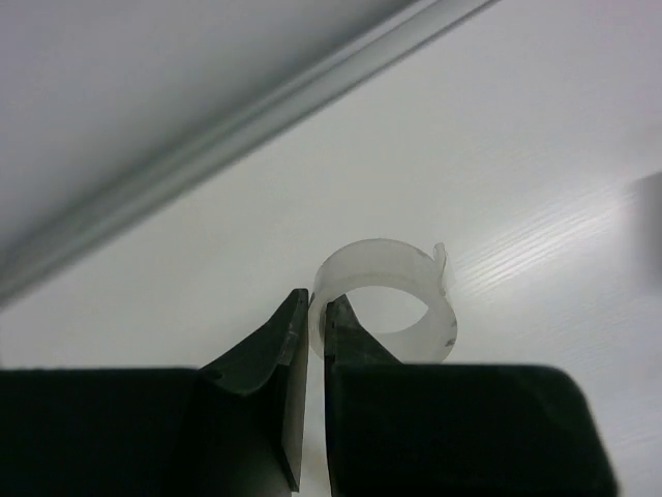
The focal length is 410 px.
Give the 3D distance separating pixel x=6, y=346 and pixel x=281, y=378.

Approximately 20.9 in.

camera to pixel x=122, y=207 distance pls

Approximately 17.9 in.

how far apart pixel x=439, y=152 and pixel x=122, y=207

Approximately 13.7 in.

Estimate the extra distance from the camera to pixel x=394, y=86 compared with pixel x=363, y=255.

Approximately 9.1 in.

